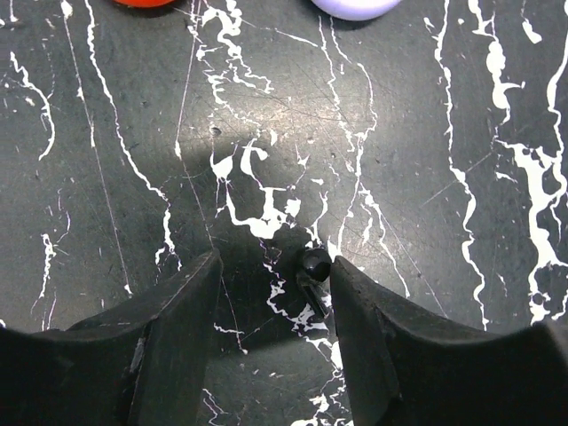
Looking at this photo, what's the depth of point <180, 65> (inches)? Answer: 5.4
Distance of point <62, 61> from the lens (inches)? Answer: 5.2
What's the range from the camera to point <71, 193> (inches)? Answer: 5.5
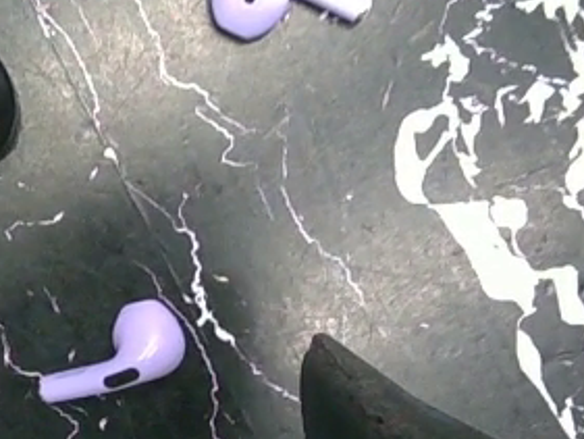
Looking at this photo, what's the depth of point <422, 26> (inches)? Answer: 7.2
Distance of point <138, 281> from the lens (inches)? Answer: 6.8
What's the range from the camera to point <9, 385> (inches)? Answer: 6.7
